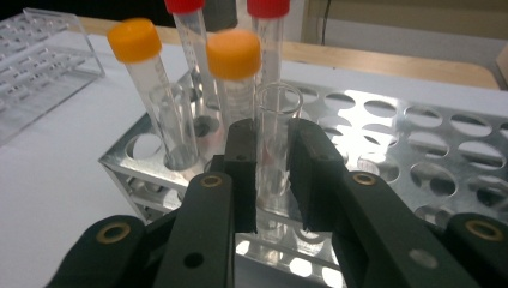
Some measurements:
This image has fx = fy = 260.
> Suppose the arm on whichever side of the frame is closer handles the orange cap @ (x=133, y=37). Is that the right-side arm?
No.
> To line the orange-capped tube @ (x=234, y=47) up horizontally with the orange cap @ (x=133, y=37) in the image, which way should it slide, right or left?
Left.
